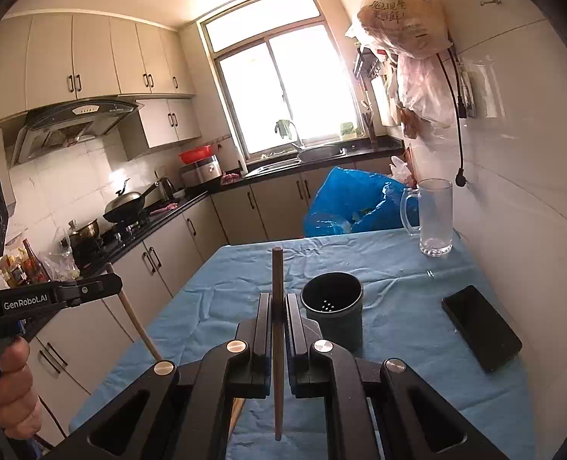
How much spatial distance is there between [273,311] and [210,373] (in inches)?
2.10

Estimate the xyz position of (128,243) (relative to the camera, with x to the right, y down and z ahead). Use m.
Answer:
(-0.787, 0.063, 1.007)

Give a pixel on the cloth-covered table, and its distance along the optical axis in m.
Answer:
(411,280), 0.389 m

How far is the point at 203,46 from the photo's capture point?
1685 mm

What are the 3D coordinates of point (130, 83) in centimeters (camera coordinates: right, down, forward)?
(-107.5, -106.8, 115.9)

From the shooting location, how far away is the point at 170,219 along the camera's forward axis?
133.3cm

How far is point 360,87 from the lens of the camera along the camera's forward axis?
1.594 m

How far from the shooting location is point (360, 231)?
65.9 centimetres

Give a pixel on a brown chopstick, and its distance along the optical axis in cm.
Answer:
(277,265), 11.4 cm

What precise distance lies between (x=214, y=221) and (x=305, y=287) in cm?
158.0

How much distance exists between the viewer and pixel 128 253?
39.44 inches

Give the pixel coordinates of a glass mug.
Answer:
(434, 219)

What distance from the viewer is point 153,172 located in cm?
184.3

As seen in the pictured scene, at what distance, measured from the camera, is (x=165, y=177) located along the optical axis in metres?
1.916

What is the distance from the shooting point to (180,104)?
1816 mm

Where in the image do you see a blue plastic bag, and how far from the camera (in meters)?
(347, 201), 0.852 meters

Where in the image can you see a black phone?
(480, 325)

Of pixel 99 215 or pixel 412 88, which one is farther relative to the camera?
pixel 99 215

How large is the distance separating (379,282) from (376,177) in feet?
1.723

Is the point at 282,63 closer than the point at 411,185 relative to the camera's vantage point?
No

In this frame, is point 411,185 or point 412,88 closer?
point 412,88

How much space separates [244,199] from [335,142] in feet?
3.110
